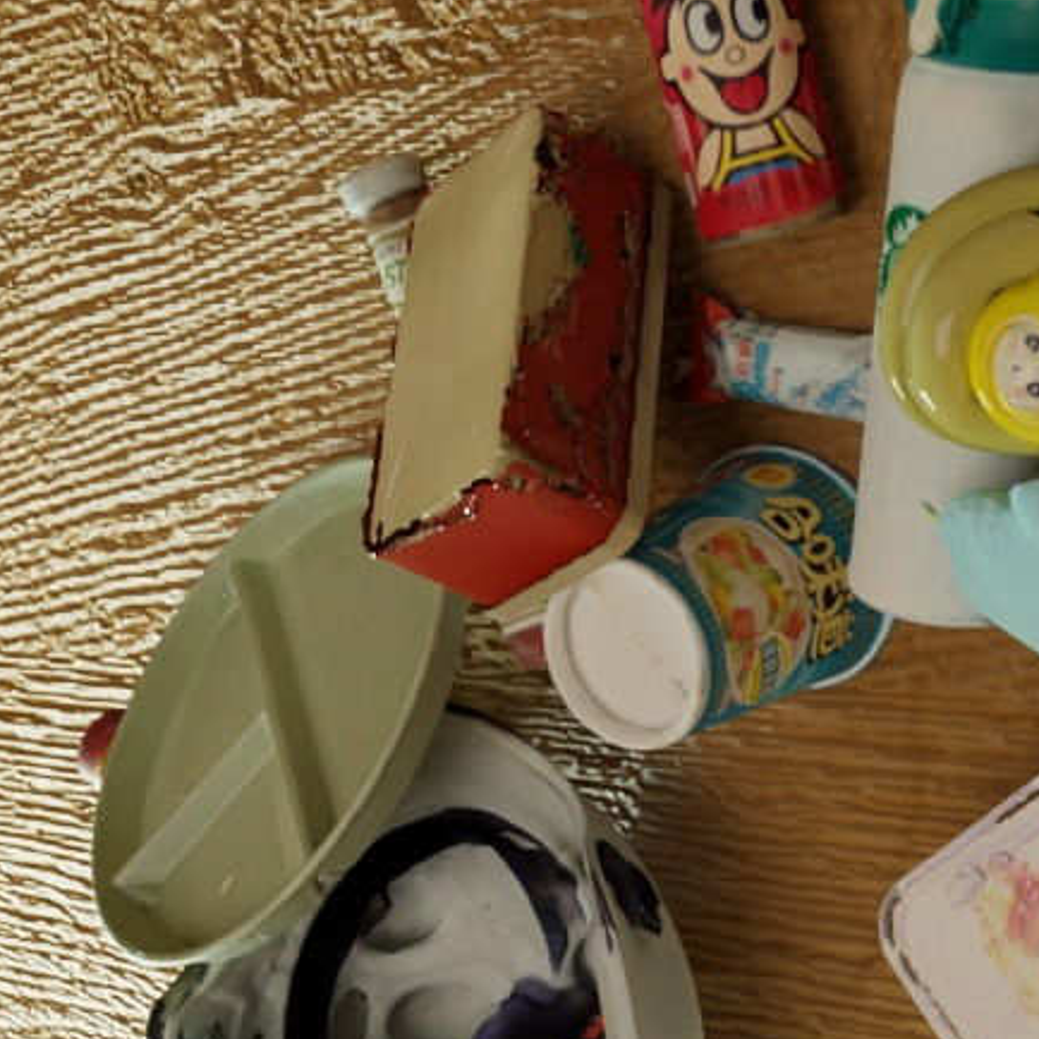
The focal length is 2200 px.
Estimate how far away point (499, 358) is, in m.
0.73
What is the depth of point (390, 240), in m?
0.83
